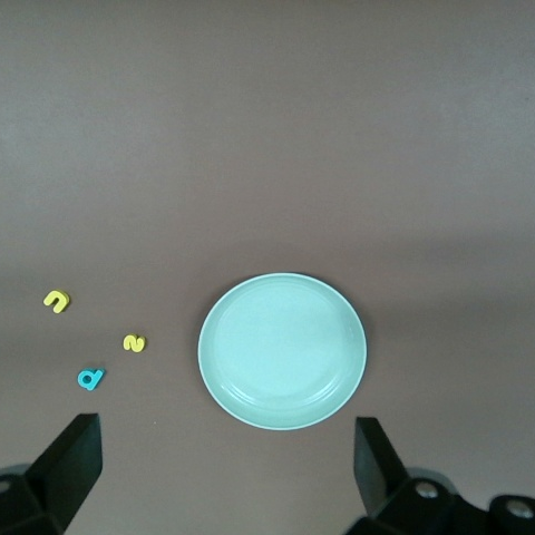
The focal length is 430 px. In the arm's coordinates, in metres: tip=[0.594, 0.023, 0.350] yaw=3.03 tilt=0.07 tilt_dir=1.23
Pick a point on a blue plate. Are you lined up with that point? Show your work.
Blue plate: pixel (283, 340)
Spot straight below the gripper: (252, 264)
Gap right in the image ≈ 0.036 m
Gap up in the image ≈ -0.094 m
Image right, in the arm's axes = (cos(yaw), sin(yaw)) = (cos(3.03), sin(3.03)) = (-0.994, 0.111)
Image up, in the arm's axes = (-sin(yaw), cos(yaw)) = (-0.111, -0.994)
Move = gap right · image right + gap up · image up = 0.036 · (-0.994, 0.111) + (-0.094) · (-0.111, -0.994) = (-0.025, 0.097) m
Target = tip + move = (0.594, 0.023) + (-0.025, 0.097) = (0.569, 0.120) m
Distance to move = √((-0.025)² + 0.097²) = 0.100 m
Lined up (within 0.02 m)? 0.100 ≥ 0.02, so no
